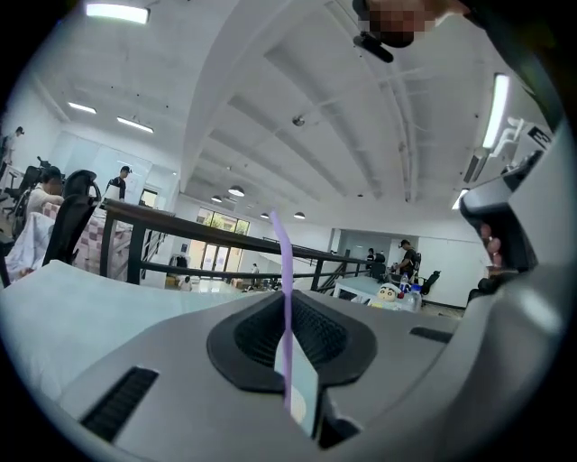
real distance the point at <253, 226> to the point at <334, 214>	4.29 m
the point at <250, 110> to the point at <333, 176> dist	3.49 m
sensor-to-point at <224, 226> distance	6.82 m
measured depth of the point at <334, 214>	6.19 m
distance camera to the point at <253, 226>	7.43 m
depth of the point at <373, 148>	2.69 m
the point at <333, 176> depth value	4.74 m
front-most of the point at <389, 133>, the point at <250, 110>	the point at <389, 133>
